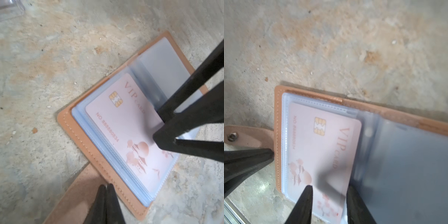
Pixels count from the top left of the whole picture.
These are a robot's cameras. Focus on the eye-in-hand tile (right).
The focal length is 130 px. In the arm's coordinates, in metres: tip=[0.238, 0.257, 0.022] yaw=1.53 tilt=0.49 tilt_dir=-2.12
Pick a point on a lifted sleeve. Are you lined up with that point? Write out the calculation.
Lifted sleeve: pixel (426, 170)
Going straight down, the gripper lands at: (332, 185)
Offset right in the picture ≈ 0.057 m
Offset up in the picture ≈ 0.028 m
Picture right, in the arm's axes = (cos(yaw), sin(yaw)) = (cos(1.53), sin(1.53)) = (0.041, 0.999)
Picture up, in the arm's axes = (-sin(yaw), cos(yaw)) = (-0.999, 0.041)
Move = offset right × picture right + offset up × picture up = 0.057 × (0.041, 0.999) + 0.028 × (-0.999, 0.041) = (-0.026, 0.058) m
New position = tip + move = (0.238, 0.257) + (-0.026, 0.058) = (0.212, 0.315) m
Distance to move = √((-0.026)² + 0.058²) = 0.064 m
Lined up (within 0.02 m)? 0.064 ≥ 0.02, so no
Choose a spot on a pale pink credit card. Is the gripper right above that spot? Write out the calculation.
Pale pink credit card: pixel (323, 147)
Going straight down, the gripper lands at: (332, 185)
Offset right in the picture ≈ -0.008 m
Offset up in the picture ≈ 0.028 m
Picture right, in the arm's axes = (cos(yaw), sin(yaw)) = (cos(1.53), sin(1.53)) = (0.041, 0.999)
Picture up, in the arm's axes = (-sin(yaw), cos(yaw)) = (-0.999, 0.041)
Move = offset right × picture right + offset up × picture up = -0.008 × (0.041, 0.999) + 0.028 × (-0.999, 0.041) = (-0.028, -0.007) m
New position = tip + move = (0.238, 0.257) + (-0.028, -0.007) = (0.210, 0.250) m
Distance to move = √((-0.028)² + (-0.007)²) = 0.029 m
Lined up (within 0.02 m)? 0.029 ≥ 0.02, so no
